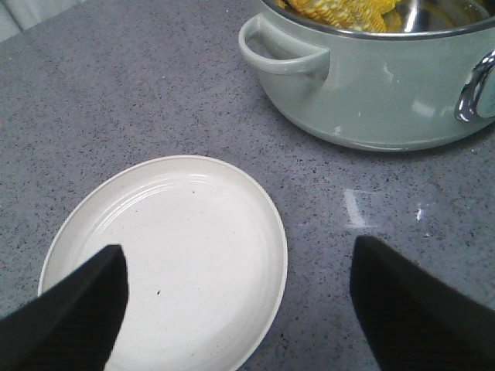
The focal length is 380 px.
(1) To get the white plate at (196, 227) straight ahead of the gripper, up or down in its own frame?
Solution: Down
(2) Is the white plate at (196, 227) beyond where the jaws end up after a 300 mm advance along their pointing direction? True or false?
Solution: False
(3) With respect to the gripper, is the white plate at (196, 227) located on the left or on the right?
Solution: left
